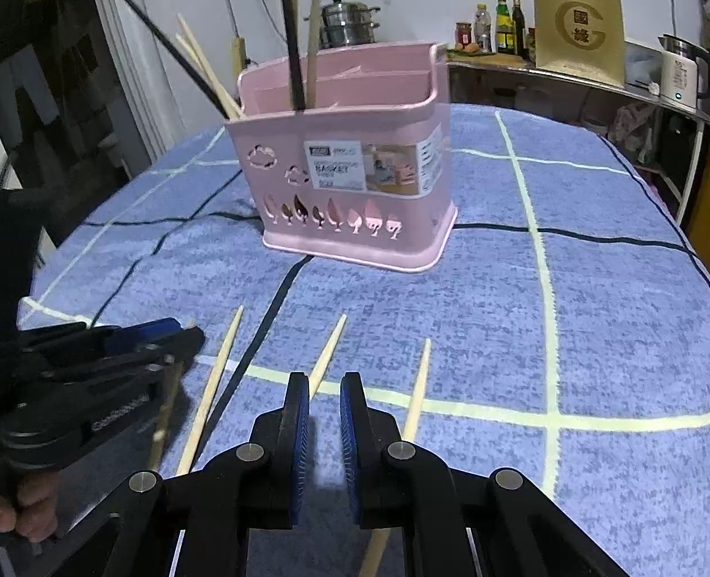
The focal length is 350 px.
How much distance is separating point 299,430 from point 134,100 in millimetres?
1409

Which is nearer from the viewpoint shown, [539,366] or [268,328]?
[539,366]

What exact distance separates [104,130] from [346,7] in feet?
8.729

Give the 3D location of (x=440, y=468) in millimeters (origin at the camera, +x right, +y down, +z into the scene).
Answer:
(20, 40, 70)

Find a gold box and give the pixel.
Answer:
(579, 29)

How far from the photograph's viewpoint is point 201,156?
503mm

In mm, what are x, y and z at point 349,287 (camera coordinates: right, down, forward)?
(-3, 0, 225)

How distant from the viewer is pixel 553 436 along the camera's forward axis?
0.133 metres

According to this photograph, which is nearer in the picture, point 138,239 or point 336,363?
point 336,363

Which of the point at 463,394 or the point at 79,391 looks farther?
the point at 463,394

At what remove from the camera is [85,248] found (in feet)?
1.158

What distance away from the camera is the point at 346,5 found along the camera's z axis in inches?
38.18

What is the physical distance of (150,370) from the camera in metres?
0.130

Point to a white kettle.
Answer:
[684, 72]

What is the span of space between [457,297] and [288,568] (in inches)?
6.72

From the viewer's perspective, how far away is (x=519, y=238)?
0.238 m

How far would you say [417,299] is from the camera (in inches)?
8.18

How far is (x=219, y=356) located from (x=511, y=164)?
13.23 inches

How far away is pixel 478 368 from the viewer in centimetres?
16.8
